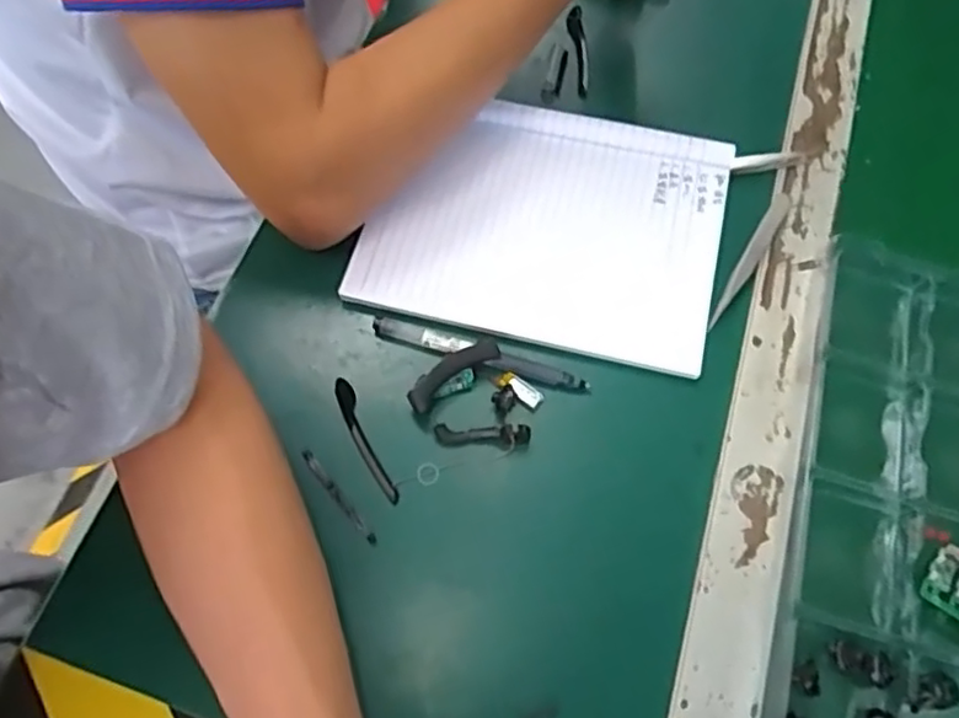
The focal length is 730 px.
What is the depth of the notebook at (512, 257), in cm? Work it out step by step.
Edges: (368, 220), (712, 296)
Physical size ≈ 21.4 cm
Size in pixels = √((712 − 368)² + (296 − 220)²) = 352 px
Depth = focal length × physical size ÷ size in pixels = 730 × 21.4 ÷ 352 = 44.4 cm
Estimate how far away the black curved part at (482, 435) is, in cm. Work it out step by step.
Edges: (434, 435), (530, 435)
Physical size ≈ 5.2 cm
Size in pixels = 530 − 434 = 96 px
Depth = focal length × physical size ÷ size in pixels = 730 × 5.2 ÷ 96 = 39.5 cm
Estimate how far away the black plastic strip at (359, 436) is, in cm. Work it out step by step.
Edges: (338, 377), (393, 504)
Physical size ≈ 7.5 cm
Size in pixels = √((393 − 338)² + (504 − 377)²) = 138 px
Depth = focal length × physical size ÷ size in pixels = 730 × 7.5 ÷ 138 = 39.7 cm
